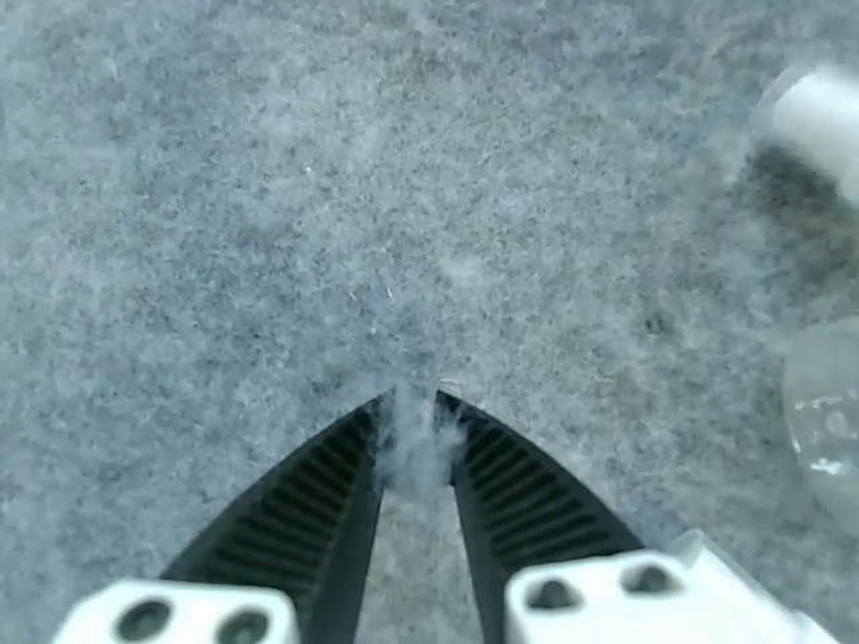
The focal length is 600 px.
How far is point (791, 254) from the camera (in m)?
0.139
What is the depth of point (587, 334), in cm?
14.3
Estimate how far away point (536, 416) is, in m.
0.142
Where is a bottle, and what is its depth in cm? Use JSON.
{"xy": [822, 365], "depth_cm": 13.5}
